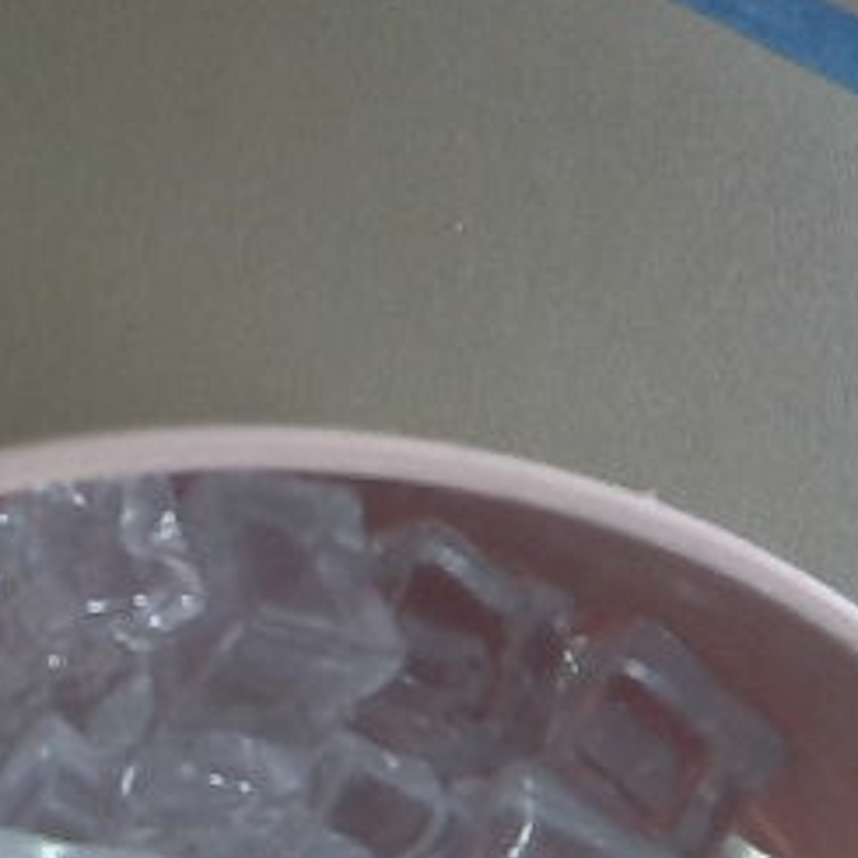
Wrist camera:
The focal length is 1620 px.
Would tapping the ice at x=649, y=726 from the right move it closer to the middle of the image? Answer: Yes
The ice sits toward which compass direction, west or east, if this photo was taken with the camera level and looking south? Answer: West
